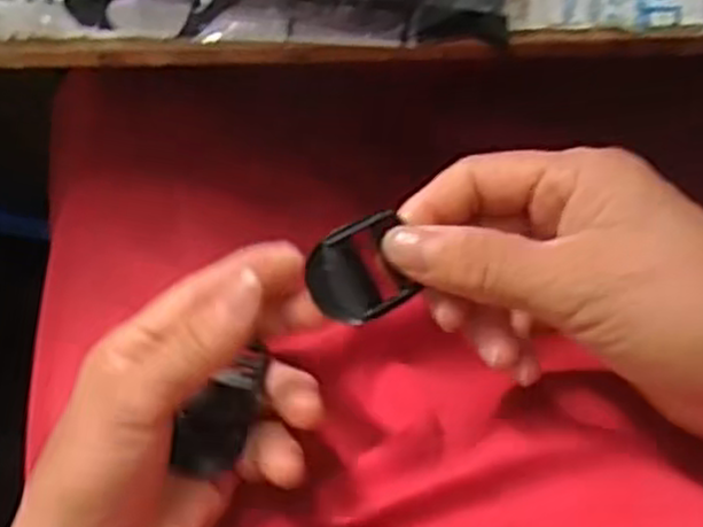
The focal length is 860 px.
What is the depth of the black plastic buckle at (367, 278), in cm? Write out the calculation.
Edge pixels: (305, 262), (400, 224)
True size ≈ 3.4 cm
Size in the image = √((400 - 305)² + (262 - 224)²) = 102 px
Depth = focal length · true size / size in the image = 860 · 3.4 / 102 = 28.7 cm
